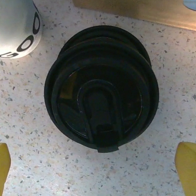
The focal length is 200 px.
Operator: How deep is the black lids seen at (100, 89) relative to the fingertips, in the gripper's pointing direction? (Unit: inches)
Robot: 1.9 inches
